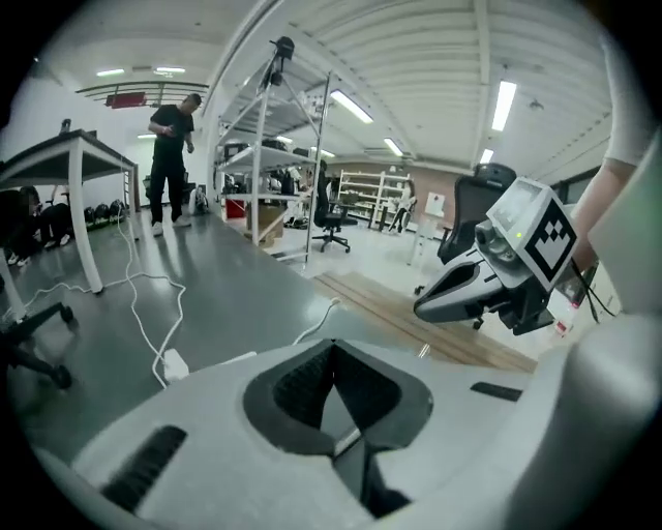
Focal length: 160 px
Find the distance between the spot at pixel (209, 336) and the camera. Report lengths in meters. 0.389 m.
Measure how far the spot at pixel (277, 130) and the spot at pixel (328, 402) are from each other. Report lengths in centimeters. 232.3 cm.
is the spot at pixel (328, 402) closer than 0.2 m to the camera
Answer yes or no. No.
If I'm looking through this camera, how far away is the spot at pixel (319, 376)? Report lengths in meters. 0.104 m.
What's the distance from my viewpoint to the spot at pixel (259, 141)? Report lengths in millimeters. 862 mm.
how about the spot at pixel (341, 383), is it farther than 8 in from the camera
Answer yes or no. No.
